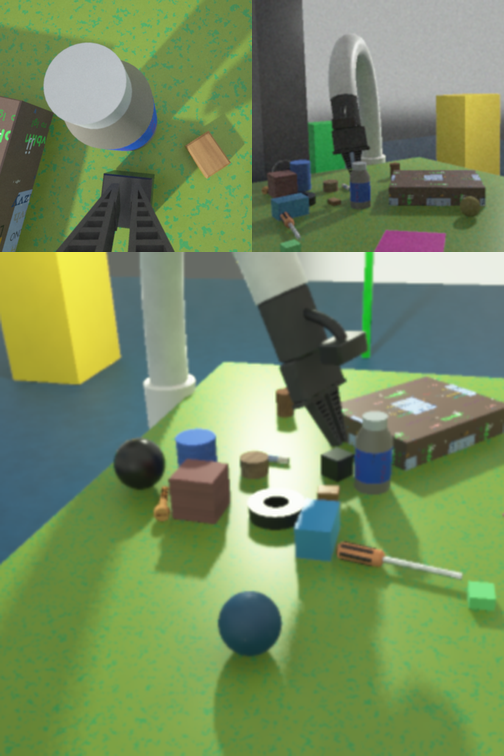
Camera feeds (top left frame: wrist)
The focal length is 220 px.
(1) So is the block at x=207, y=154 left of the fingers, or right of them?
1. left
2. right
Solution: 2.
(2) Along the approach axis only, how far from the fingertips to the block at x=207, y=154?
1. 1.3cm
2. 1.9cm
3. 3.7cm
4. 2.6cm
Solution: 3.
